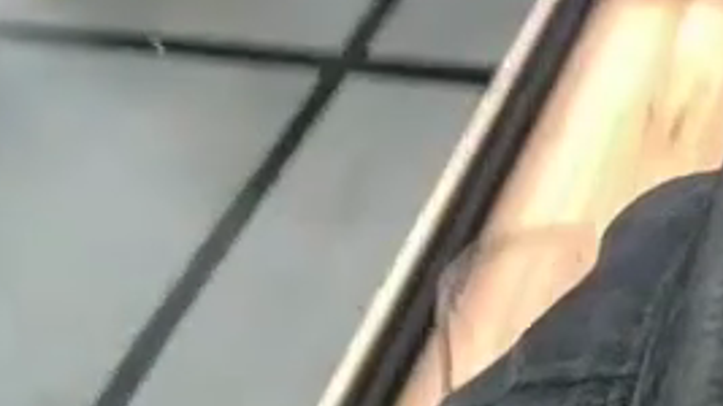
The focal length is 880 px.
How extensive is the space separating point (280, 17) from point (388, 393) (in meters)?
2.135

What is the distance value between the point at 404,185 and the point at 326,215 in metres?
0.173

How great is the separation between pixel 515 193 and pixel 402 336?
11.2cm

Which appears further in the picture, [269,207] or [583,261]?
[269,207]

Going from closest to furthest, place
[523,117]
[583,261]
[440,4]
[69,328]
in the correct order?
[583,261], [523,117], [69,328], [440,4]

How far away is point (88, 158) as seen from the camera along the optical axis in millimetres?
2310

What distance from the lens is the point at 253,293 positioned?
5.890 ft

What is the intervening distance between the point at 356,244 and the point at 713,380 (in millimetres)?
1722

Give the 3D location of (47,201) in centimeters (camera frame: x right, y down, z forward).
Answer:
(-70.3, 0.9, 224.0)

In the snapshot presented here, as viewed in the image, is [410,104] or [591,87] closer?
[591,87]

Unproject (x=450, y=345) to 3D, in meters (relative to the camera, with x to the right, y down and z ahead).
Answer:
(0.045, 0.072, 0.445)

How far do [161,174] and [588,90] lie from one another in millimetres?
1737

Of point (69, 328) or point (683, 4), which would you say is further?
point (69, 328)

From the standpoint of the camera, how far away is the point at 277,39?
241.0 cm

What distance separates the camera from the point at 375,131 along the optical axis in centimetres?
201.2

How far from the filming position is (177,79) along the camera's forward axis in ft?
7.967

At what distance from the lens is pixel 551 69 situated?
0.556 meters

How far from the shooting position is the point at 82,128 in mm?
2413

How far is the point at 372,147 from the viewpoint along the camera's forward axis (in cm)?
197.8

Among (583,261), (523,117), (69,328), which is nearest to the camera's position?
(583,261)

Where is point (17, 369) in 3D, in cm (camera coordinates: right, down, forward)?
(-66.1, 33.5, 187.7)

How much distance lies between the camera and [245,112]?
2.236 metres

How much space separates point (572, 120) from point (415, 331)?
0.552 feet
